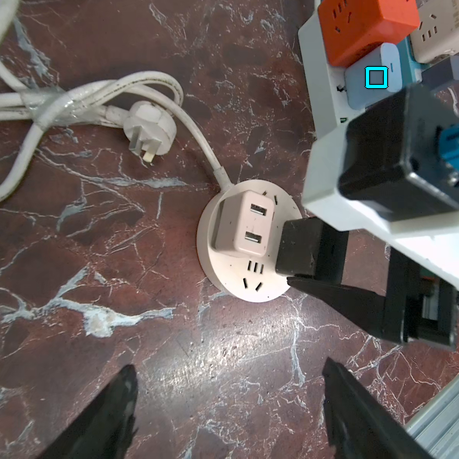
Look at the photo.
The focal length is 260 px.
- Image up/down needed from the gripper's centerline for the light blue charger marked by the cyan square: up
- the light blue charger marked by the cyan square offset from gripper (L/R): right: 14.0 cm
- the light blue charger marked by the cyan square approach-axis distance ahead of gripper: 22.0 cm
